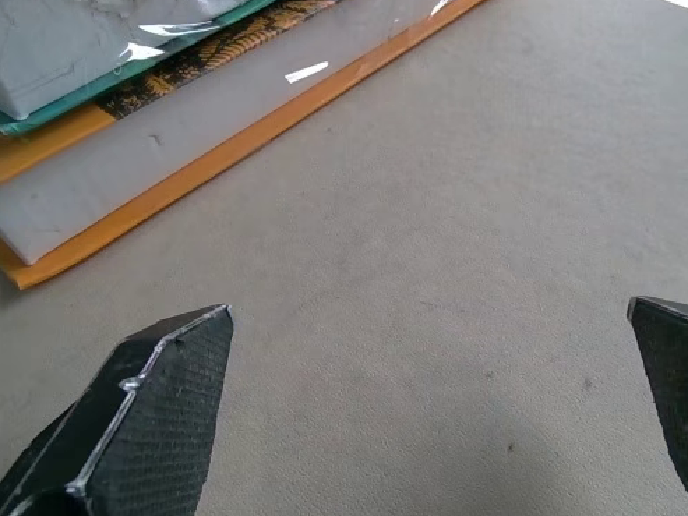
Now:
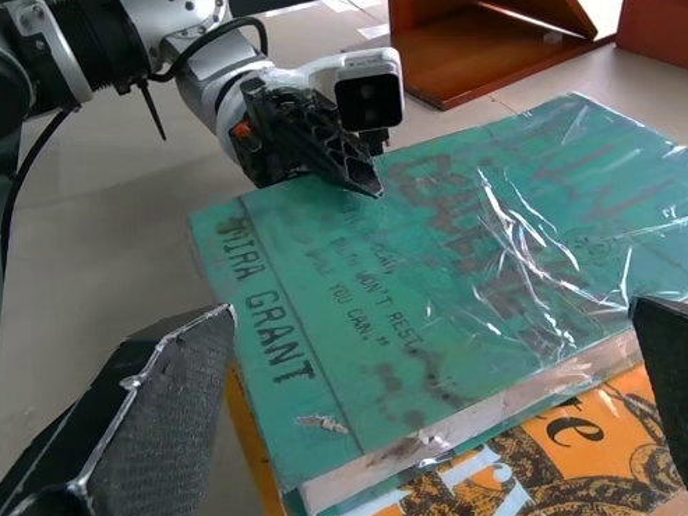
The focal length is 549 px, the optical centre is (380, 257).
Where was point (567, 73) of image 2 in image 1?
out of view
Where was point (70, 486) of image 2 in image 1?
on the gripper
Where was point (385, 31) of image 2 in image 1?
out of view
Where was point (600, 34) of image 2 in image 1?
out of view
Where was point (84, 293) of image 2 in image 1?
out of view
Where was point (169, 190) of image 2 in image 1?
out of view
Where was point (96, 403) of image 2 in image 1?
on the gripper
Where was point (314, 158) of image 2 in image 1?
out of view
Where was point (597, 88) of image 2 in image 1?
out of view
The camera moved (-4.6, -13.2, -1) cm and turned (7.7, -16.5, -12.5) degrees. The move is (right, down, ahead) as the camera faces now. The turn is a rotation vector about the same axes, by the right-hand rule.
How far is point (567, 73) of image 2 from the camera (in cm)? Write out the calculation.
Same point in image 1: out of view, so can't triangulate
Depth ≈ 48.8 cm
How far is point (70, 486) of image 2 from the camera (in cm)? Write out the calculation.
Same point in image 1: it moves with the camera, so can't triangulate
Depth ≈ 5.6 cm
